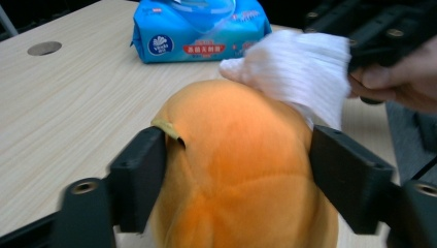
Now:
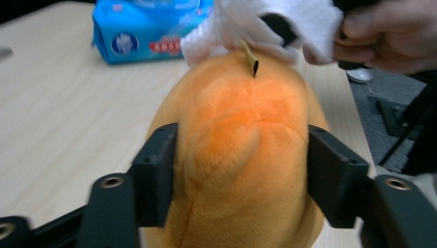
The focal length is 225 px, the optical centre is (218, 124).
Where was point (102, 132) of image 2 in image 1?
[135, 129]
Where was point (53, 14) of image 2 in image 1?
[97, 11]
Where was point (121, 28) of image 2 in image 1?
[158, 30]
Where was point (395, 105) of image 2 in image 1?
[435, 122]
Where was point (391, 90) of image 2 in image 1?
hidden
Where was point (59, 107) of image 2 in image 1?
[98, 102]
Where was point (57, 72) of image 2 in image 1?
[98, 68]
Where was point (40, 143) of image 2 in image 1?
[81, 134]
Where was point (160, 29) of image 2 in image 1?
[195, 33]
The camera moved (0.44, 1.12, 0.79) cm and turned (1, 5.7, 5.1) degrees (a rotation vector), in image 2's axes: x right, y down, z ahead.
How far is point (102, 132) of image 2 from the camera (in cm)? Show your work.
Match in image 1: (135, 129)
Lens distortion: small
Corrected for the turn = (135, 129) rotated by (-1, -5.7, -5.1) degrees = (109, 142)
Disparity in y = 142 - 132 = 10 px
Pixels from centre = 142 - 124 = 18 px
Depth = (focal length × move down - pixels from centre × move ahead) / disparity = (225 × 1.12 - 18 × 0.79) / 10 = (252 - 14.22) / 10 = 237.78 / 10 = 23.8 cm
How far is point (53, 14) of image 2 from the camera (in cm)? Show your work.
Match in image 1: (97, 11)
Lens distortion: small
Corrected for the turn = (97, 11) rotated by (-1, -5.7, -5.1) degrees = (57, 22)
Disparity in y = 22 - 14 = 8 px, too small to triangulate
Depth by eye ≈ 45.7 cm
